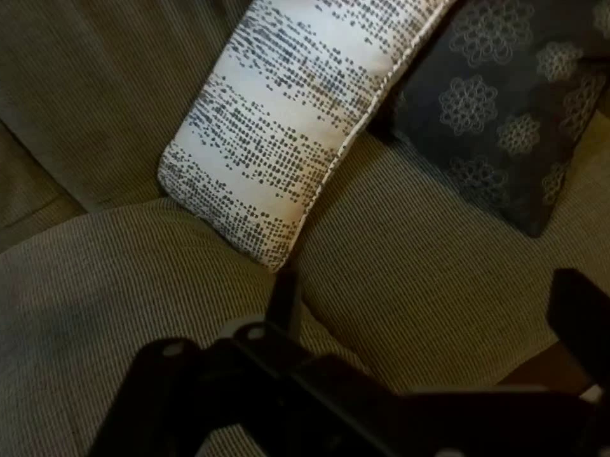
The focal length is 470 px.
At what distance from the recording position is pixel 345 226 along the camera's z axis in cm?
66.8

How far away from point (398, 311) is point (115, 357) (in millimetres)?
349

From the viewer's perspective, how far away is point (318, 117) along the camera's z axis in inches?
24.45

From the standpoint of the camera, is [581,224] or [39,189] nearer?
[581,224]

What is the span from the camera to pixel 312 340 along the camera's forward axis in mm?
574

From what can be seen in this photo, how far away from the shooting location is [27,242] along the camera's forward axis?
0.711m

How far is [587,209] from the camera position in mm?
617

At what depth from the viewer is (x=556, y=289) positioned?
150mm

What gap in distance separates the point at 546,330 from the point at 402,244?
216 mm

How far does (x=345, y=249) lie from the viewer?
0.654m

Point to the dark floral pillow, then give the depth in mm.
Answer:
(471, 108), 586 mm

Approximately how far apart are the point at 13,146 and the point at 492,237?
681 millimetres

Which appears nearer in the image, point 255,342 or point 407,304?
point 255,342

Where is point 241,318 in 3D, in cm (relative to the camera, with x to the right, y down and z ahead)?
(-7.5, 10.7, 55.9)

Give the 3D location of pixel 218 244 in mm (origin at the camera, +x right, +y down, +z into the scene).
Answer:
(-120, 22, 665)

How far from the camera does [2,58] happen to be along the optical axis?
0.615m

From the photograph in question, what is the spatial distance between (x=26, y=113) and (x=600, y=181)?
791 mm
